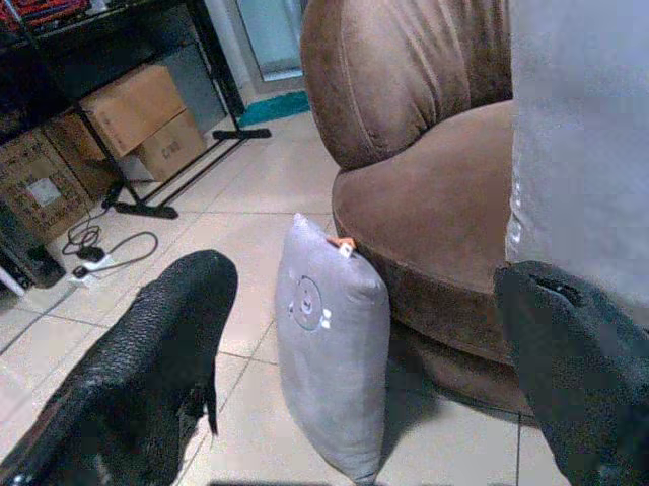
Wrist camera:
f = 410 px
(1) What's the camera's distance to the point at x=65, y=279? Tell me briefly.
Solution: The point at x=65, y=279 sits about 1448 millimeters away.
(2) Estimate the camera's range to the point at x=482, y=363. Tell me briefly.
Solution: 602 millimeters.
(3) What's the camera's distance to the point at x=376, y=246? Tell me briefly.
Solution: The camera is 593 millimeters from the point at x=376, y=246.
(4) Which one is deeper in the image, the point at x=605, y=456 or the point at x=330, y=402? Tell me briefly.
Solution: The point at x=330, y=402 is the farther one.
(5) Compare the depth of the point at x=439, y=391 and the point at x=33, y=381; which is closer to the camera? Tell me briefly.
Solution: the point at x=439, y=391
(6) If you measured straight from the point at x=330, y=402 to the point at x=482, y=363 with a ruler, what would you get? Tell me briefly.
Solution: 231 millimeters or so.
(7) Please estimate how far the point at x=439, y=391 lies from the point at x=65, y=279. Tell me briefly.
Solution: Around 1335 millimeters, point to point.
